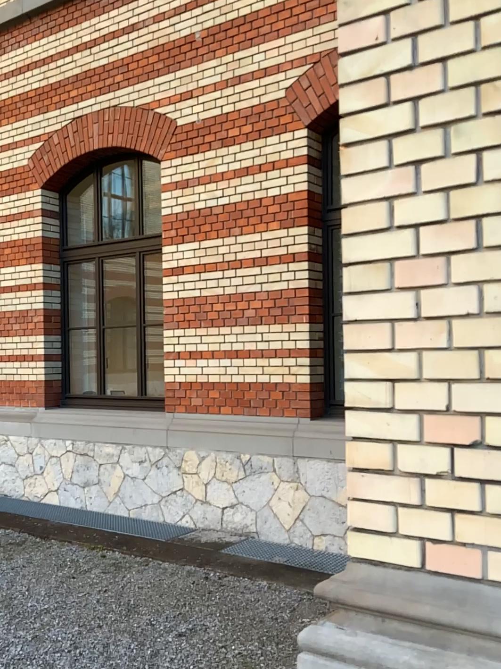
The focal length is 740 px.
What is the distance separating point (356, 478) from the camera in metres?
1.77

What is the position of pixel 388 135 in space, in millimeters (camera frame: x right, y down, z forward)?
(313, -452, 1714)

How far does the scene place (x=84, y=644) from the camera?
389cm

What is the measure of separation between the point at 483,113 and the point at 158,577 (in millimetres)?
4088

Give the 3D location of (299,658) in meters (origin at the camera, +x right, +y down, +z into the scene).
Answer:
(0.12, 0.76, 1.73)

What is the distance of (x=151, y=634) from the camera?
4.03 m

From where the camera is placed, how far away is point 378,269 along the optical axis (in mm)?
1741

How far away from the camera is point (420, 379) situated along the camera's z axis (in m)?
1.68

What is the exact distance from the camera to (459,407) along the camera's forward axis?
5.32 ft

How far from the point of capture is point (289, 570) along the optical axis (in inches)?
190

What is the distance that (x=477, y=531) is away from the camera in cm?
159

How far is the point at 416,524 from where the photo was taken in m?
1.67

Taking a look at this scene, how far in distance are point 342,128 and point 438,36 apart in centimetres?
29

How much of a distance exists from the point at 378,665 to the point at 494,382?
2.17ft

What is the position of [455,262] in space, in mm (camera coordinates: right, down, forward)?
(443, -155, 1628)
